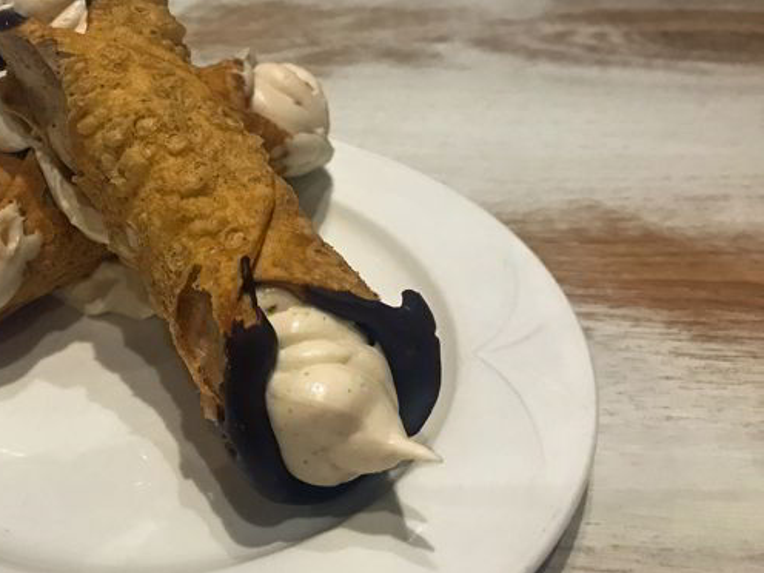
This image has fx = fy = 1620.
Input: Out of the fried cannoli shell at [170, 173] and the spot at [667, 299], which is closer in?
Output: It's the fried cannoli shell at [170, 173].
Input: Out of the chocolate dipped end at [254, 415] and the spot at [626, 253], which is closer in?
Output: It's the chocolate dipped end at [254, 415].
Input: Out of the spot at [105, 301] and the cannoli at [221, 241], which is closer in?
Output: It's the cannoli at [221, 241].
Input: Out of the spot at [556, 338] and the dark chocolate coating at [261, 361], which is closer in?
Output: It's the dark chocolate coating at [261, 361].
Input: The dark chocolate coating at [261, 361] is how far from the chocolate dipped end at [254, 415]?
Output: The distance is about 12 mm.
